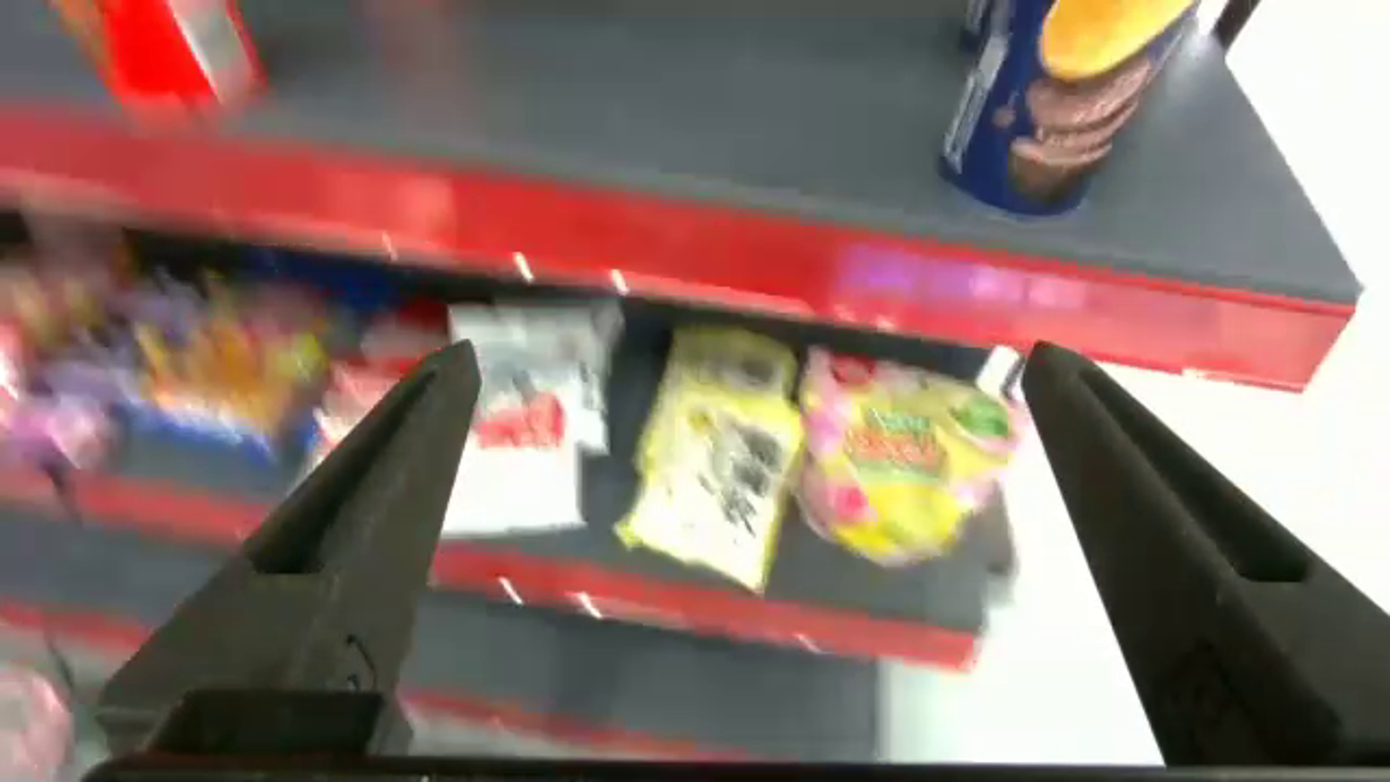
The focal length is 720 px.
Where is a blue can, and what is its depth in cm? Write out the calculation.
Pixel: (1073, 53)
Endpoints: (978, 63), (1130, 116)
Size in pixels = sqrt((1130 - 978)^2 + (116 - 63)^2) = 161 px
Physical size: about 5.8 cm
Distance = focal length * physical size / size in pixels = 720 * 5.8 / 161 = 25.9 cm
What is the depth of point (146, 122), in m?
0.323
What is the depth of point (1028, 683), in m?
1.141
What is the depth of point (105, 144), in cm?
32.8
